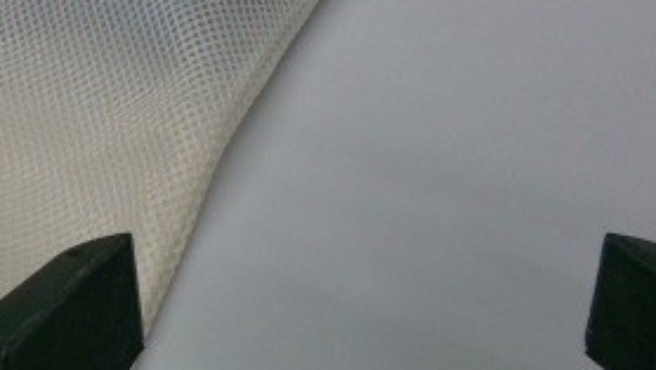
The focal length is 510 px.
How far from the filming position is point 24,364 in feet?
0.20

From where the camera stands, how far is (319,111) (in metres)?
0.23

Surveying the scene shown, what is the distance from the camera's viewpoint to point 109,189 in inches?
7.70

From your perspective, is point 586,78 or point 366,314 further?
point 586,78

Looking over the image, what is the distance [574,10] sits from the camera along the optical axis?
0.888 ft

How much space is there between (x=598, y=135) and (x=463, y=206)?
0.234 ft

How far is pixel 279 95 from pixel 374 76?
0.04m

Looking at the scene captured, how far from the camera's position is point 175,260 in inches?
7.11

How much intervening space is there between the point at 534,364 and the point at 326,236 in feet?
0.27

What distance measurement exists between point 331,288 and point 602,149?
12.8 cm

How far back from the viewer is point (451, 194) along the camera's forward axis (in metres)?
0.20

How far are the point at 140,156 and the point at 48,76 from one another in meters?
0.07

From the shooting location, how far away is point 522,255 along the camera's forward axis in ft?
0.60

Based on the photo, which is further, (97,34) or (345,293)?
(97,34)

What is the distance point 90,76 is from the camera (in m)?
0.22

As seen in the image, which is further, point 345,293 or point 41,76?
point 41,76

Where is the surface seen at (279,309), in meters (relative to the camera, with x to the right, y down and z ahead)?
(-0.016, 0.043, 0.172)

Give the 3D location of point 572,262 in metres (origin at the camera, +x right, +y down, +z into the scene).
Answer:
(0.087, 0.028, 0.182)

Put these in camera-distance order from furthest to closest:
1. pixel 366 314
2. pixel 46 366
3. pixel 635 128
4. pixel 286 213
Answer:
pixel 635 128
pixel 286 213
pixel 366 314
pixel 46 366

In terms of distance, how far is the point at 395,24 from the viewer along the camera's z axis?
0.27 meters

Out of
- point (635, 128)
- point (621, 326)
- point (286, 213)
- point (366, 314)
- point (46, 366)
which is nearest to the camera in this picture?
point (46, 366)

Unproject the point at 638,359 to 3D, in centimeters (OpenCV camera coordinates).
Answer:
(5.2, 2.9, 8.4)
